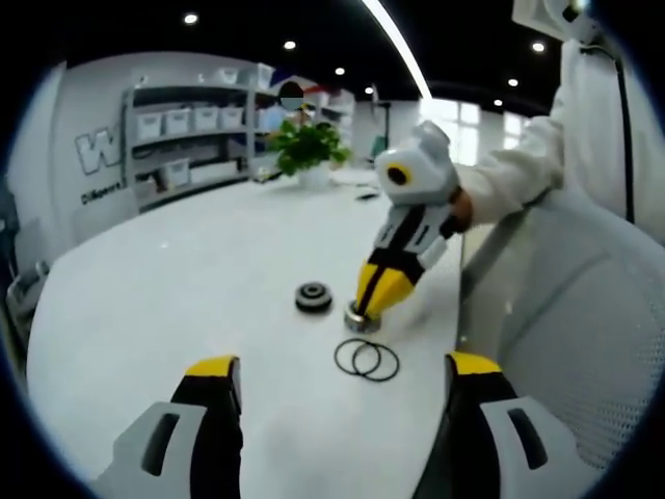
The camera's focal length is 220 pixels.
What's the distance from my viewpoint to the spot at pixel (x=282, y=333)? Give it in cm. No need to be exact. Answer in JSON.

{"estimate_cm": 22}

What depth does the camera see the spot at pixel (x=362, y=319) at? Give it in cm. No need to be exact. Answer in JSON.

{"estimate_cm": 22}

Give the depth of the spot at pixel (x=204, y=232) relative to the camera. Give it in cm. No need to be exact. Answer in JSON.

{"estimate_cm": 48}

